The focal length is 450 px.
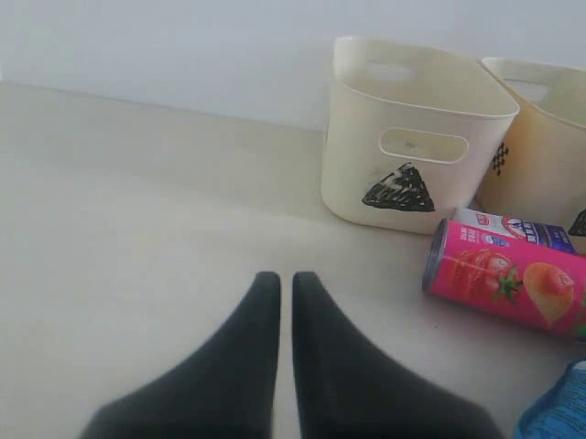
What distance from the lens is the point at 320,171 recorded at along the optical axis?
565 millimetres

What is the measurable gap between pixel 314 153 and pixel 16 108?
0.400 m

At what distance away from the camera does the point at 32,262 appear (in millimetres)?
366

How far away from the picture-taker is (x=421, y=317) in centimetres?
37.0

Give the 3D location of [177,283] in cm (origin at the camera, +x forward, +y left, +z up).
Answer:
(36.7, 9.3, -6.8)

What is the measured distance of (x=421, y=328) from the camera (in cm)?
36.0

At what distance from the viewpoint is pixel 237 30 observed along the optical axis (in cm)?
61.1

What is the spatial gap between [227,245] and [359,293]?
0.416 feet

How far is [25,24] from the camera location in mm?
631

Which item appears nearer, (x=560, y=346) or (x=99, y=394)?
(x=99, y=394)

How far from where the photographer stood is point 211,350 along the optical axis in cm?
7.7

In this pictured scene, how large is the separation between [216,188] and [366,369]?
440 millimetres

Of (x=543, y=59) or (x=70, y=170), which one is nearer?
(x=70, y=170)

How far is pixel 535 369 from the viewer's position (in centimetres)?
34.2

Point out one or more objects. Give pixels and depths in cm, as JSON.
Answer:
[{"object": "pink chip tube", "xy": [508, 288], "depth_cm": 34.1}, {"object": "triangle bin", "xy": [412, 137], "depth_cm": 41.7}]

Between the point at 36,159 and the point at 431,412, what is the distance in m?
0.540

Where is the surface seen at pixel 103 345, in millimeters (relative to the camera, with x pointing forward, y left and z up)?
(309, 127, -99)

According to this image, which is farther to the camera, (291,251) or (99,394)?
(291,251)
